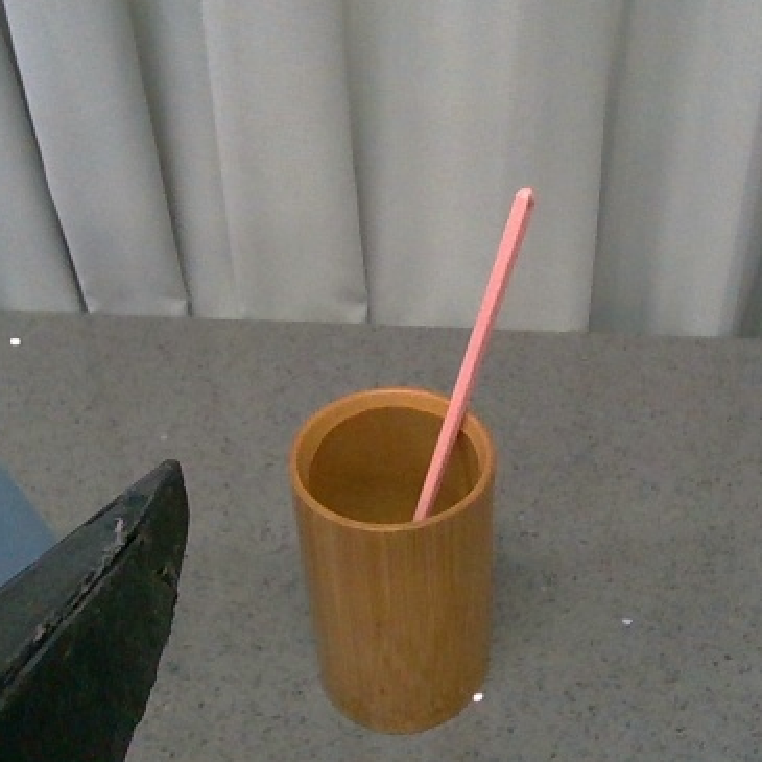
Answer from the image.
the holder max extent - 146 mm
the holder measured width - 74 mm
distance the chopstick at (472, 351) to the holder at (391, 618) - 108 mm
